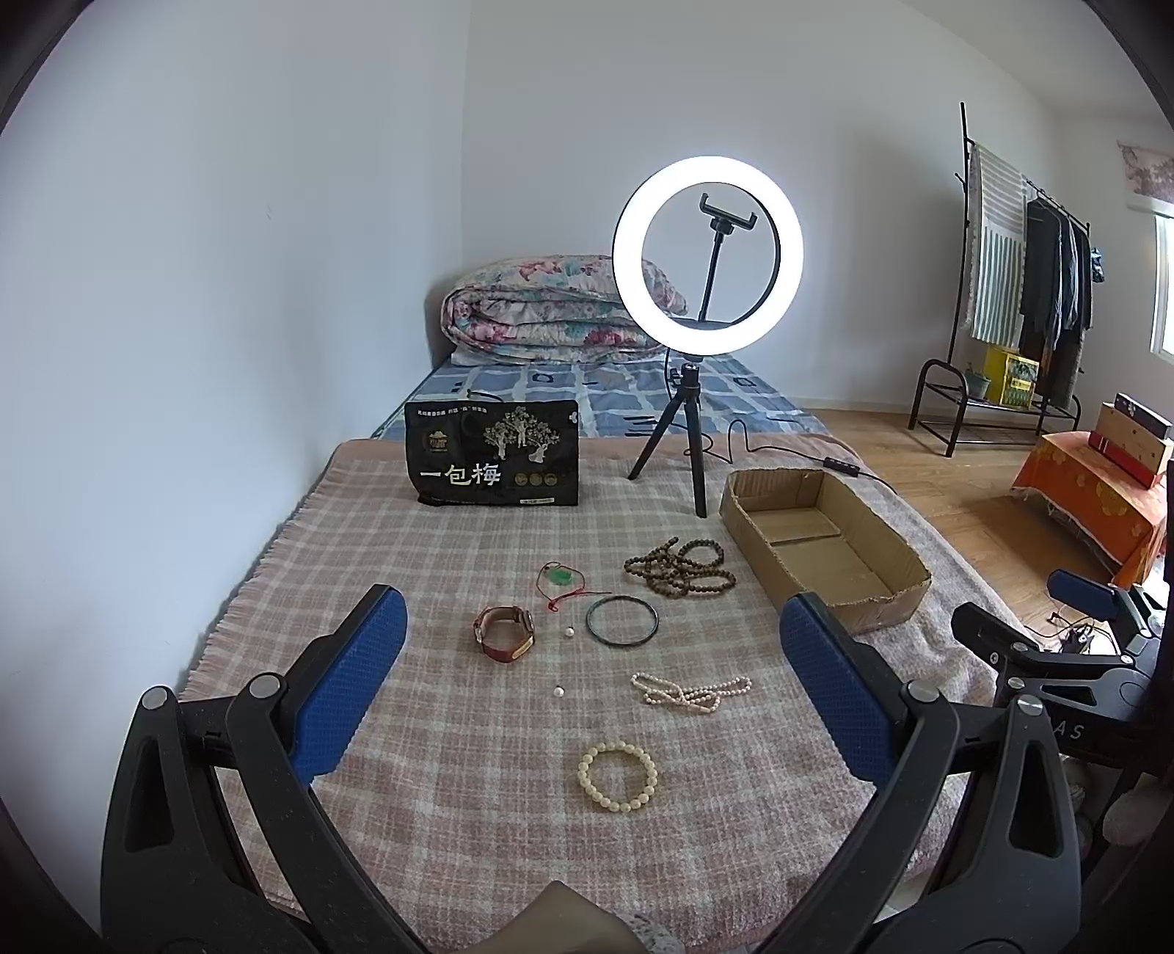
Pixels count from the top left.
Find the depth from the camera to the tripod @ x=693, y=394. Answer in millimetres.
602 mm
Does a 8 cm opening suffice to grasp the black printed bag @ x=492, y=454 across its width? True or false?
false
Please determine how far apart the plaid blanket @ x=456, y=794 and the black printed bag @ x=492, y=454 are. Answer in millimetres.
424 mm
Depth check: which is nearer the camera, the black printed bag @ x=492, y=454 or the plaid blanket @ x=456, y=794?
the plaid blanket
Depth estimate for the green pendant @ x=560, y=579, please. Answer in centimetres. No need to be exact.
48 cm
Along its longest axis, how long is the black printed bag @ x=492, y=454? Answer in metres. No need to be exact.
0.24 m
